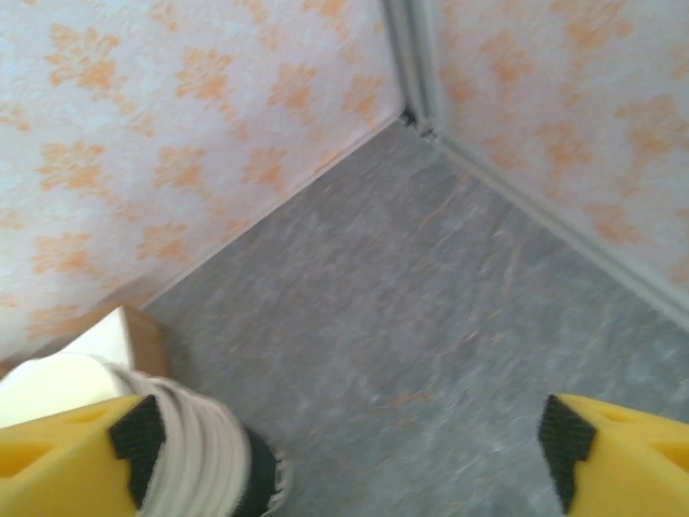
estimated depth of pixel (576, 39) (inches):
12
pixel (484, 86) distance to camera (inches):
17
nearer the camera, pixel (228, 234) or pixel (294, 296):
pixel (294, 296)
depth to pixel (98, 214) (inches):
16
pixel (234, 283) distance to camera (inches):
18
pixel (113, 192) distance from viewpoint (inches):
16
